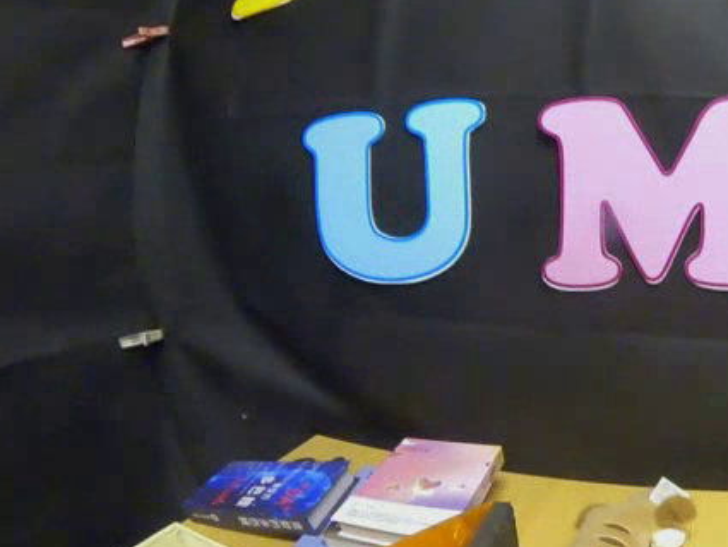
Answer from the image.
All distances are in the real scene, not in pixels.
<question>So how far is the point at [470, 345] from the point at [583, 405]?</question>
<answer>Around 8.6in.</answer>
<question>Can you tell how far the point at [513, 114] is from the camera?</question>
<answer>Around 32.0in.</answer>
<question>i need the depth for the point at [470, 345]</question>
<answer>Around 36.1in.</answer>
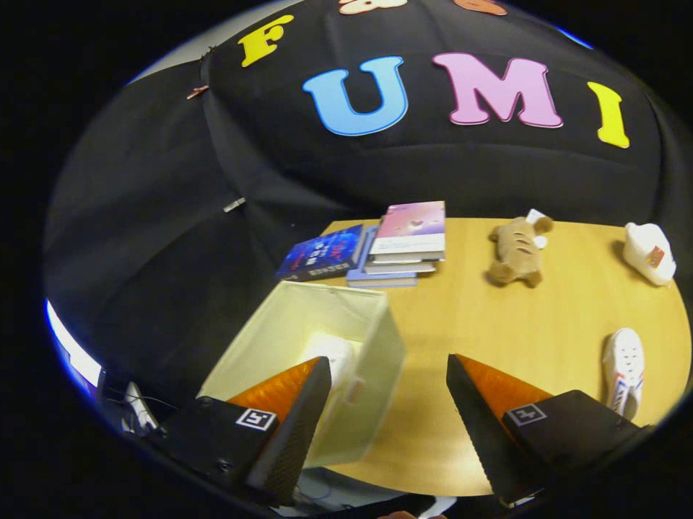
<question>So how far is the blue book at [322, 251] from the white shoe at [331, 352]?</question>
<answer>Around 13.3in.</answer>
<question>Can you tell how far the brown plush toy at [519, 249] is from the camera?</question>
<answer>Around 16.0in.</answer>
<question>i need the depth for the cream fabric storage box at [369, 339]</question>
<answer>Around 10.0in.</answer>
